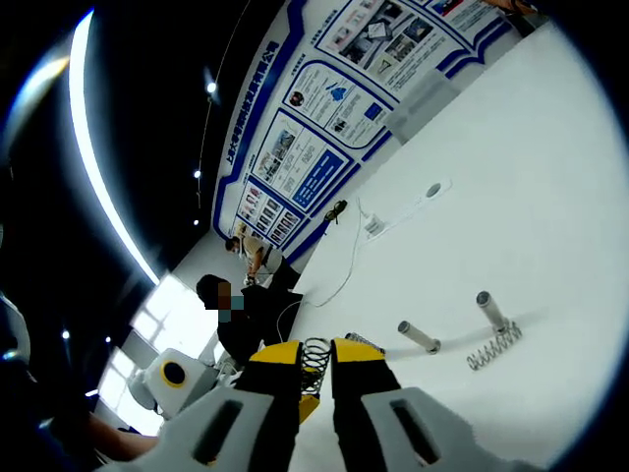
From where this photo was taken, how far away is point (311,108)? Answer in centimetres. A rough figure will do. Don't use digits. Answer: One hundred eighty-nine centimetres.
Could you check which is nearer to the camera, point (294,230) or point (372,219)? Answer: Point (372,219).
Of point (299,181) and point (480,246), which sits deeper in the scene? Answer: Point (299,181).
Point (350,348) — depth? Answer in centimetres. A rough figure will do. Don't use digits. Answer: Nine centimetres.
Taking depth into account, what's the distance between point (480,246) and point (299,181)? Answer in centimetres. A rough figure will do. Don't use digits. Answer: Two hundred seventy centimetres.
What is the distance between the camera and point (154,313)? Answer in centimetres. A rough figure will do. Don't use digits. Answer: Three hundred twenty-five centimetres.
